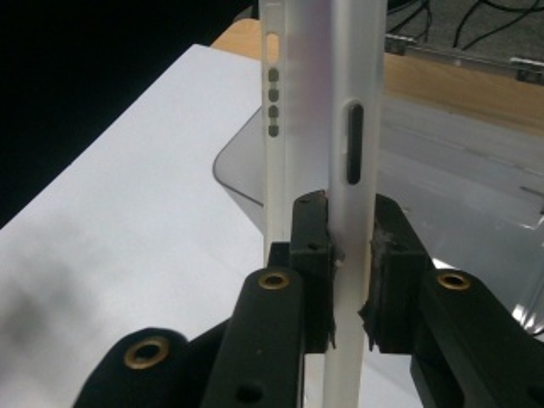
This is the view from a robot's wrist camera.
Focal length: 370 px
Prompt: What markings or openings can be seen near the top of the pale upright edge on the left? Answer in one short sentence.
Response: It has a vertical row of small, dark, rounded holes, with a longer opening above them.

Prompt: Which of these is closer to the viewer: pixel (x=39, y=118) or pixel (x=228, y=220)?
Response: pixel (x=228, y=220)

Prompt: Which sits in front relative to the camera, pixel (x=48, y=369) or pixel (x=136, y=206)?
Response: pixel (x=48, y=369)

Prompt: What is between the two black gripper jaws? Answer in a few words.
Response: A pale, translucent strip-like edge

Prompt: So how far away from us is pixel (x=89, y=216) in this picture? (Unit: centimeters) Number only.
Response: 44.7

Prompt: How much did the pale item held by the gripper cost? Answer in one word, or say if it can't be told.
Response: Unknown

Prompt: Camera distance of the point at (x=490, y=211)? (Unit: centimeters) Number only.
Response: 28.5

